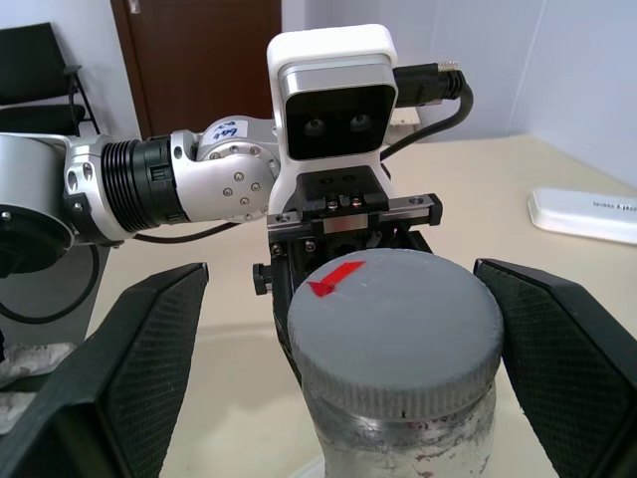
The depth of pixel (x=233, y=400) is 29.9 centimeters.
Weighing pixel (x=517, y=112) against the lid located at (x=393, y=318) for camera distance, the nearer is the lid located at (x=393, y=318).
Seen from the camera, pixel (x=174, y=162) lies at a depth of 22.1 centimeters.
In this photo, of pixel (x=444, y=398) and pixel (x=38, y=264), the one closer to the camera is pixel (x=444, y=398).
Pixel (x=583, y=442) sits 6.4 centimeters from the camera.
The direct distance between pixel (x=580, y=404) and the lid located at (x=393, y=318) works out to 3.4 centimeters.
Relative to the camera, pixel (x=580, y=404) sits at a depth of 6.5 centimeters.
